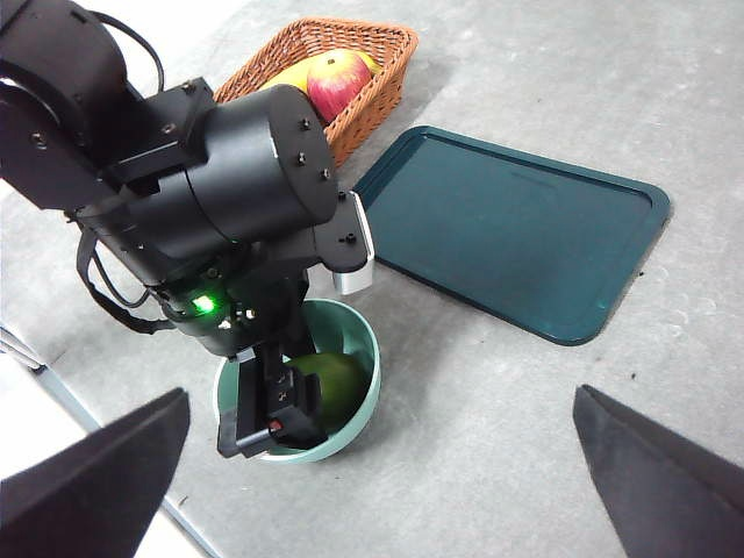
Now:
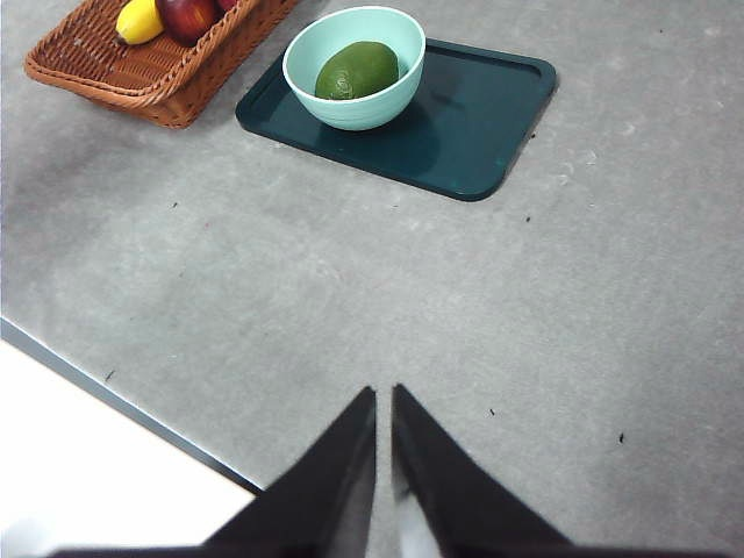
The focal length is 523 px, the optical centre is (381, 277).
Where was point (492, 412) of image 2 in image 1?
out of view
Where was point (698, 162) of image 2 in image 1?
out of view
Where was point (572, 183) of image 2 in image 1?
[686, 336]
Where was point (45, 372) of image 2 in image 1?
hidden
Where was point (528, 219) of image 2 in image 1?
[633, 376]
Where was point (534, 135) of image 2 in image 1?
[642, 273]
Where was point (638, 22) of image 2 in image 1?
out of view
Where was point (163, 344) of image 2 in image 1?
[236, 473]
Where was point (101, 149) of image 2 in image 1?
hidden
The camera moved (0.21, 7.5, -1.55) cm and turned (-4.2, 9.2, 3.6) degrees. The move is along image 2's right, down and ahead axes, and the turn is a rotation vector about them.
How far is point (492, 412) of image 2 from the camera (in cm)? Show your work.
In image 1: out of view, so can't triangulate
Depth by eye: about 33.0 cm
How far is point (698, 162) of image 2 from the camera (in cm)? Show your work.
In image 1: out of view, so can't triangulate
Depth by eye: about 39.8 cm
